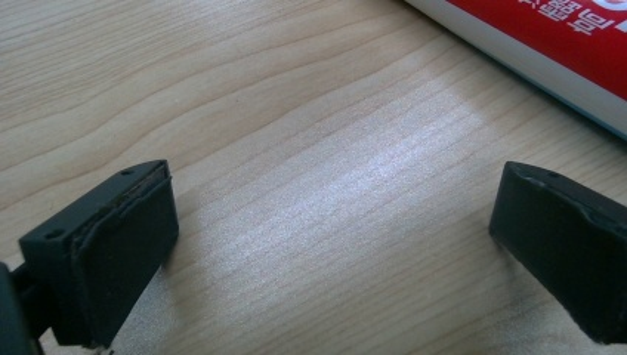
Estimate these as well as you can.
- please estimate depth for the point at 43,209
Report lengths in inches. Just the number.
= 3.9
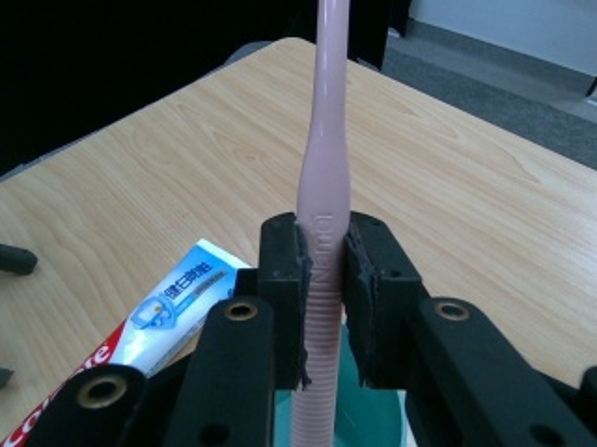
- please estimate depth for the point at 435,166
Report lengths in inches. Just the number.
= 14.9
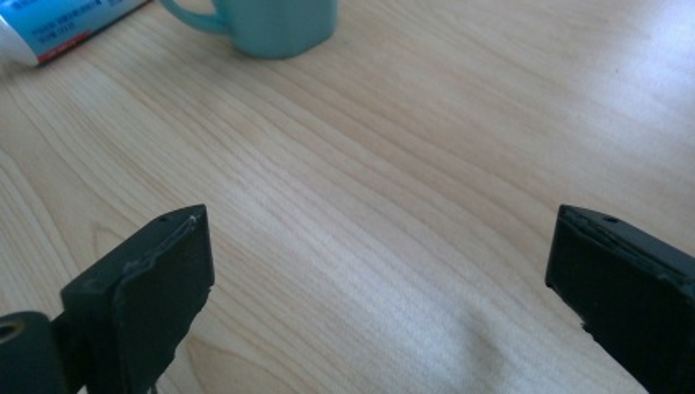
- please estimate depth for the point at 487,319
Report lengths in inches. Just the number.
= 5.0
